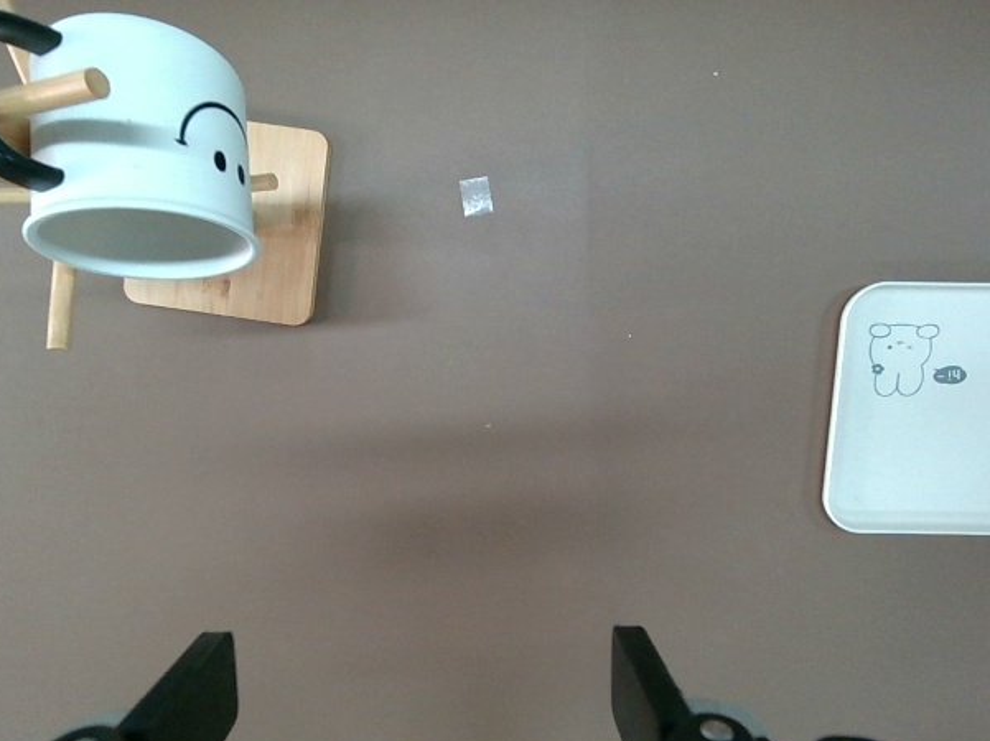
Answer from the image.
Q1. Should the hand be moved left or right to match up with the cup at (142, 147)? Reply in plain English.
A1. Hmm, left.

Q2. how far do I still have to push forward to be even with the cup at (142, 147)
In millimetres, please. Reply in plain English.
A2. 101 mm or so.

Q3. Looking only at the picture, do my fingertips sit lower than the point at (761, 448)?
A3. Yes.

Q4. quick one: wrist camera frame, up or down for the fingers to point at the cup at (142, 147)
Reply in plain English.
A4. Go up to aim at the cup at (142, 147).

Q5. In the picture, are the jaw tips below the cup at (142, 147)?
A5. Yes.

